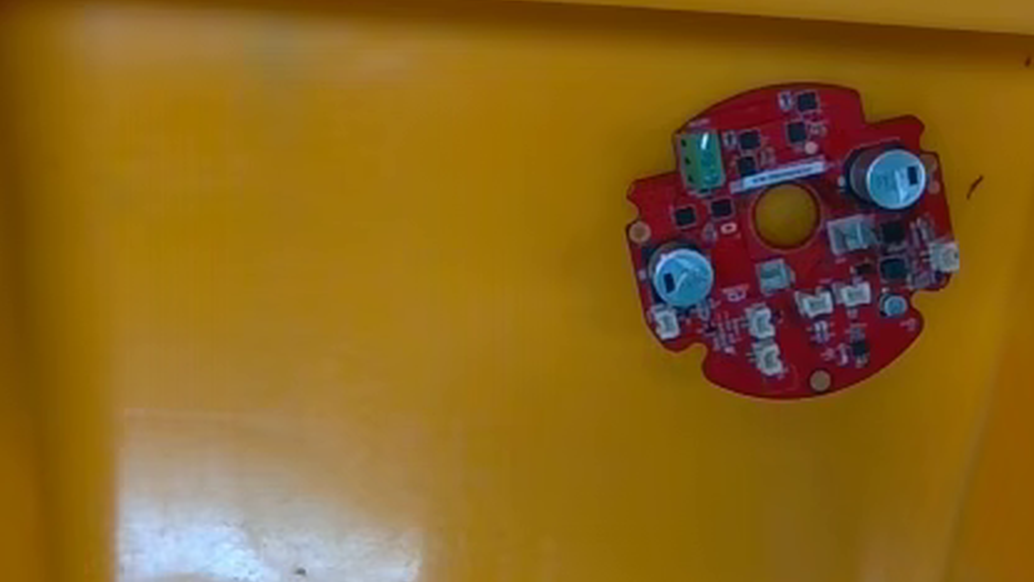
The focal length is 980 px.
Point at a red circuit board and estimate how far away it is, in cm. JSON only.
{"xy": [851, 294], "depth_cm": 28.1}
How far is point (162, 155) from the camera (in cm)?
28.2
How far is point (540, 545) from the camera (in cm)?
32.0
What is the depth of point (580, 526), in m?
0.32
